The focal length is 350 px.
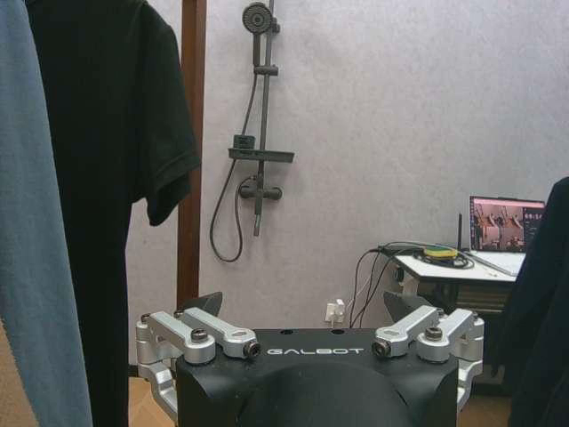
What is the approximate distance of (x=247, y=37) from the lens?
1552 mm

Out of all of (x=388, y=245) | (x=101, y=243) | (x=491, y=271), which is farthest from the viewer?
(x=388, y=245)

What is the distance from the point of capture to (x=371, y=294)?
1686 millimetres

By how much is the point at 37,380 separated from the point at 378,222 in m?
1.55

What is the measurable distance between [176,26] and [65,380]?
1610 millimetres

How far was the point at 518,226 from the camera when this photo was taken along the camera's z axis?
1.47 metres

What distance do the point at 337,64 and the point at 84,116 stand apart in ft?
4.62

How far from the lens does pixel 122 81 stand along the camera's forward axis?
380 millimetres

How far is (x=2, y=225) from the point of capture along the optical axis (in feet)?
0.73

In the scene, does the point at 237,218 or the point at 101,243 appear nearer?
the point at 101,243

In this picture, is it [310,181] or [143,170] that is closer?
[143,170]

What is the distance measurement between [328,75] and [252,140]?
18.36 inches

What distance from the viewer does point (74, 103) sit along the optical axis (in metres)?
0.37

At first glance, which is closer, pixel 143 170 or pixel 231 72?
pixel 143 170

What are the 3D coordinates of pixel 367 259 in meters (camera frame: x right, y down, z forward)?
(0.389, 0.197, 1.674)

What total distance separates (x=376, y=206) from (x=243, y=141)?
68.6 cm

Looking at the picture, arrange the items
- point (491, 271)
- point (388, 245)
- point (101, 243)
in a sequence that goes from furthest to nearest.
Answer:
point (388, 245)
point (491, 271)
point (101, 243)

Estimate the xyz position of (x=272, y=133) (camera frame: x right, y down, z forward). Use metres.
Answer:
(-0.063, -0.385, 1.606)

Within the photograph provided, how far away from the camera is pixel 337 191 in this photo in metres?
1.64

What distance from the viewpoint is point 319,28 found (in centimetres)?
155.1

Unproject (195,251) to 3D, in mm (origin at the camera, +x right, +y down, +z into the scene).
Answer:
(-209, 77, 805)

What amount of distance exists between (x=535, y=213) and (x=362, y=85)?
3.061ft

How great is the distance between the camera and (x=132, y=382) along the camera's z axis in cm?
168.3
